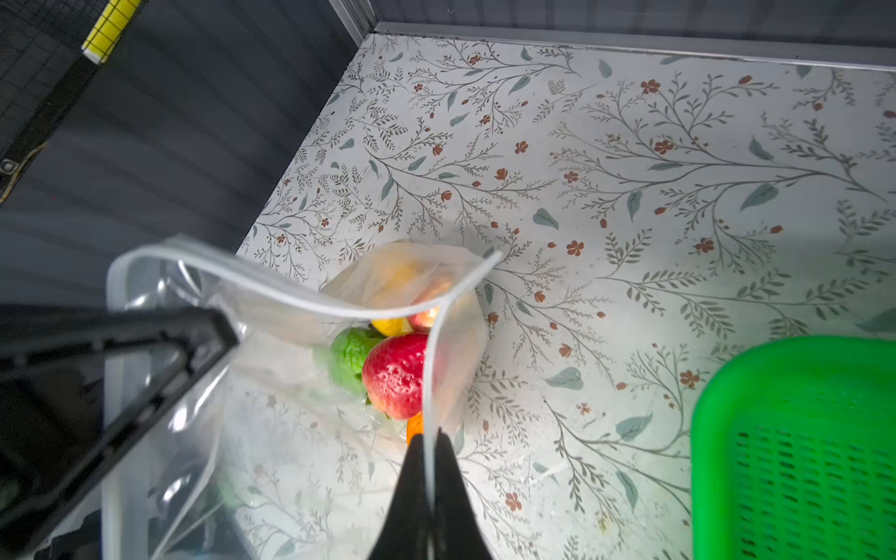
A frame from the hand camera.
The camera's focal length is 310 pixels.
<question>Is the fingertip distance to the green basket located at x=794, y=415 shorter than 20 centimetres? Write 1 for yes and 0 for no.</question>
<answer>0</answer>
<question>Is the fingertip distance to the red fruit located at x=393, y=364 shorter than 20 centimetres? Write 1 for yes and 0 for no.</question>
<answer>1</answer>
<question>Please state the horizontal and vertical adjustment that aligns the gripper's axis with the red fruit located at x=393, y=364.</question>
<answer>2.6 centimetres to the left, 7.2 centimetres down</answer>
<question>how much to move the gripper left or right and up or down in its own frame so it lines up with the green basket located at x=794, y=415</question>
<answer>27.0 centimetres to the right, 10.5 centimetres down</answer>
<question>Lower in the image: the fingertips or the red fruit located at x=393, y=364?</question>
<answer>the fingertips</answer>
